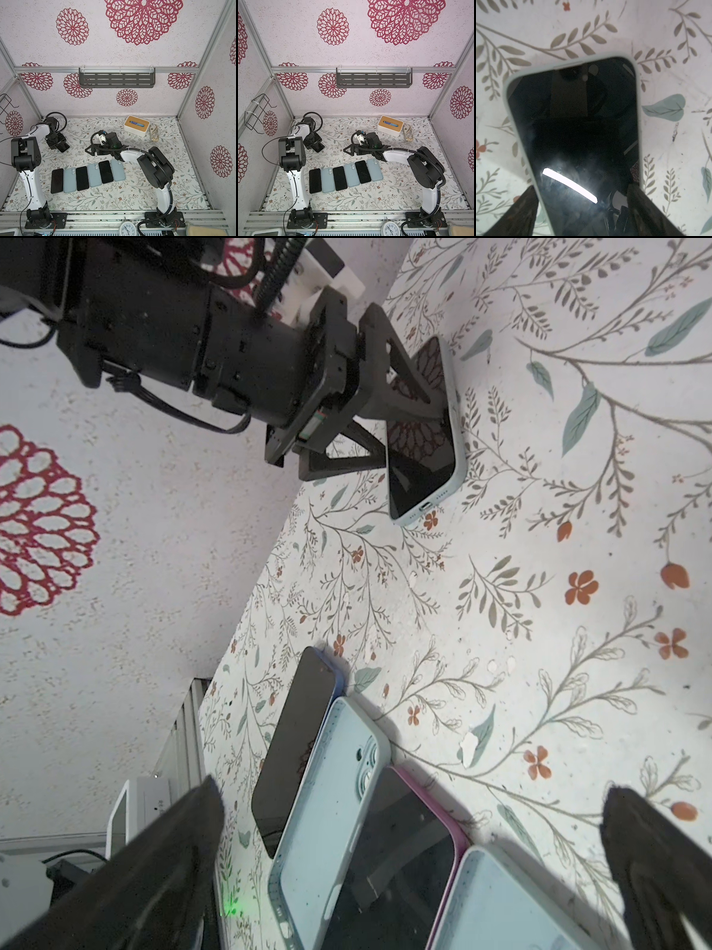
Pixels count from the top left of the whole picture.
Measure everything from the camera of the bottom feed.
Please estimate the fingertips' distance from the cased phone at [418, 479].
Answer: 23.9 cm
